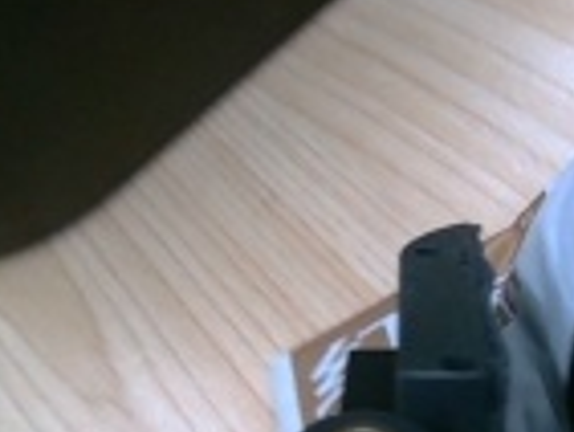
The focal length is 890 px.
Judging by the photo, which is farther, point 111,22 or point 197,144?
point 197,144

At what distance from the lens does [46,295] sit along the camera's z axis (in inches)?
6.01

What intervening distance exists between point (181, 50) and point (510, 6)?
0.055 meters

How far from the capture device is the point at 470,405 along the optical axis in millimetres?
71

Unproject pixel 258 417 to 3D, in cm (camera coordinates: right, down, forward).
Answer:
(-0.4, 2.9, 12.9)

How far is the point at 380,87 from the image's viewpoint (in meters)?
0.148

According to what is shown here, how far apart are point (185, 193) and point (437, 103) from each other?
44 mm

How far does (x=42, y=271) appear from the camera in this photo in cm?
15.5

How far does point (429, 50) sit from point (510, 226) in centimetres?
4.4

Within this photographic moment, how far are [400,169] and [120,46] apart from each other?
0.151 feet

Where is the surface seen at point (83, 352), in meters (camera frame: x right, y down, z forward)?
(-0.031, 0.021, 0.145)

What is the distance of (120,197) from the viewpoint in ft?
0.515

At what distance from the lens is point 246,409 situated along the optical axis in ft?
0.426

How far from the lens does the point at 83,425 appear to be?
139 mm

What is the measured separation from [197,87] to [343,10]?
3.0 cm

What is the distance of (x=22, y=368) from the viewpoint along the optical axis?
14.8cm

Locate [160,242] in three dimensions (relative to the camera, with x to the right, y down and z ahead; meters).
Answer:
(-0.020, 0.004, 0.149)

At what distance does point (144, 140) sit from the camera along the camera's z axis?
0.153 meters
